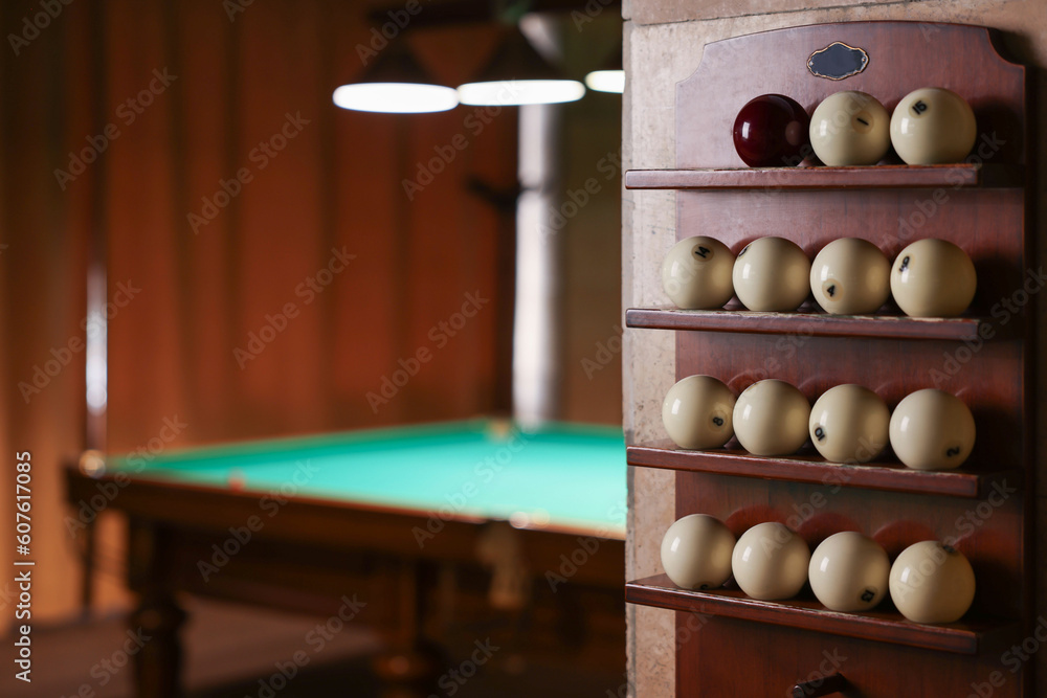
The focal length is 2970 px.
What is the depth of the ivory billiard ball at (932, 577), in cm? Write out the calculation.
Endpoints: (888, 582), (975, 582)
Real size: about 7.5 cm
Apparent size = 975 - 888 = 87 px
Distance = focal length * real size / apparent size = 2970 * 7.5 / 87 = 256.0 cm
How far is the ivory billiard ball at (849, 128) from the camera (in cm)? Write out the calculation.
Endpoints: (809, 128), (889, 128)
Real size: about 7.0 cm
Apparent size = 889 - 809 = 80 px
Distance = focal length * real size / apparent size = 2970 * 7.0 / 80 = 259.9 cm
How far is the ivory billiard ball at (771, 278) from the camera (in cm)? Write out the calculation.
Endpoints: (732, 273), (809, 273)
Real size: about 6.8 cm
Apparent size = 809 - 732 = 77 px
Distance = focal length * real size / apparent size = 2970 * 6.8 / 77 = 262.3 cm
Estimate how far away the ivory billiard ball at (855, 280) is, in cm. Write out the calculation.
Endpoints: (809, 276), (889, 276)
Real size: about 6.9 cm
Apparent size = 889 - 809 = 80 px
Distance = focal length * real size / apparent size = 2970 * 6.9 / 80 = 256.2 cm
